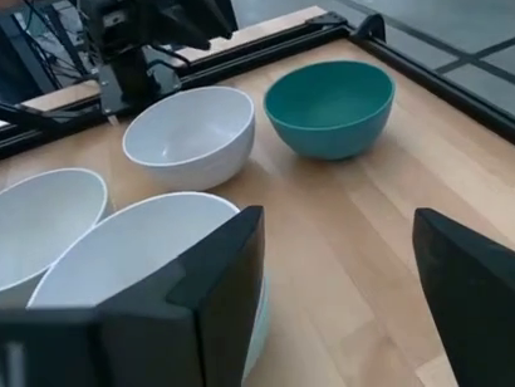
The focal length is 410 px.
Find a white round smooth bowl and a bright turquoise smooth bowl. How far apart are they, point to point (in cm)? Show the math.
White round smooth bowl: pixel (6, 243), depth ≈ 40.0 cm
Bright turquoise smooth bowl: pixel (329, 102), depth ≈ 53.7 cm
Offset in the image plane ≈ 36.8 cm
Depth offset = 53.7 − 40.0 = 13.7 cm
Total distance = √(offset in the image plane² + depth offset²) = √(36.8² + 13.7²) = 39.3 cm
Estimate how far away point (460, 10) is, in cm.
299.6
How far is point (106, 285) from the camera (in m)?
0.307
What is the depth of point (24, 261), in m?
0.402
